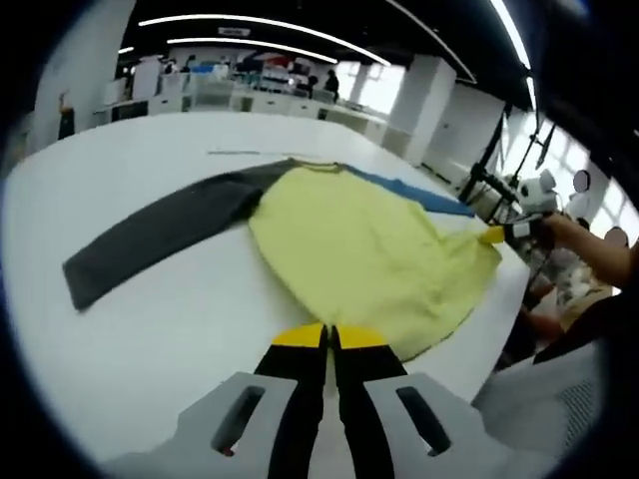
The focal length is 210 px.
- Say the depth of the grey sleeve at pixel (160, 232). No need to be exact.
- 19 cm
- Who's closer to the camera, the smooth white table at pixel (170, 329) or point (228, 68)?
- the smooth white table at pixel (170, 329)
- How far off is the blue sleeve at pixel (419, 194) from whoever took this picture? No need to be exact.
- 51 cm
- Tell which is farther away: point (473, 104) or the long-sleeved garment at pixel (369, 249).
- point (473, 104)
